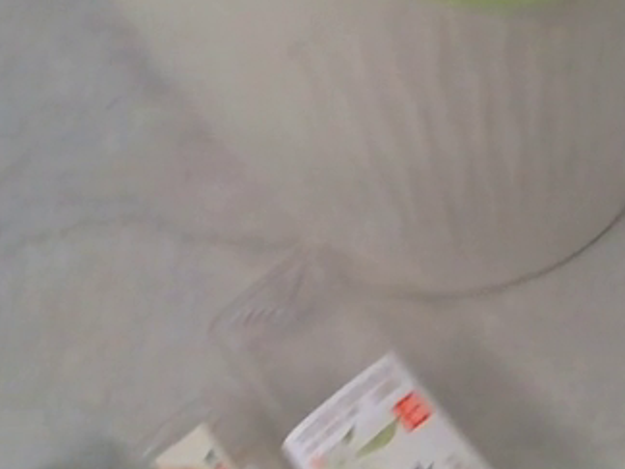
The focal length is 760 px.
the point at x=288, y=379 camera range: 14.6 inches
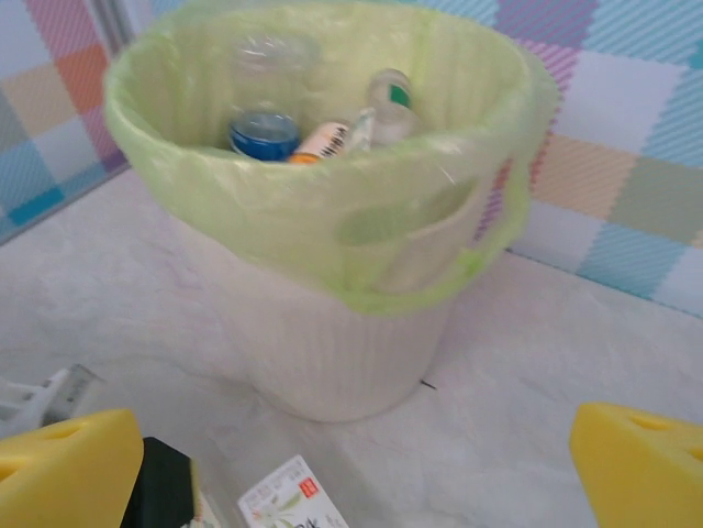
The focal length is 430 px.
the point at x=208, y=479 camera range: 15.0 inches
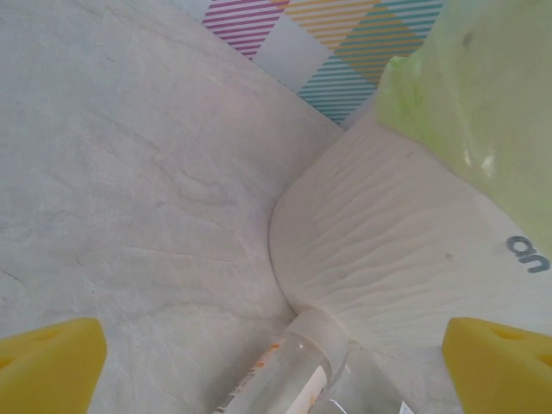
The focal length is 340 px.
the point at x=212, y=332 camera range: 12.0 inches
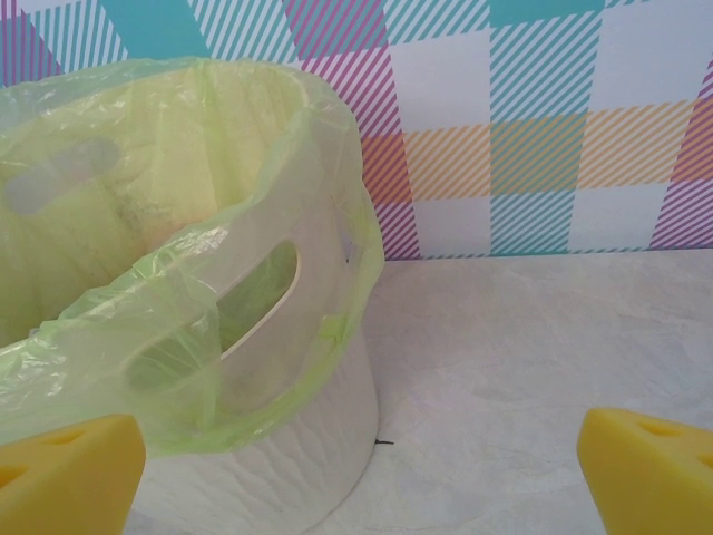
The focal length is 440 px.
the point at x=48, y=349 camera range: 5.4 inches
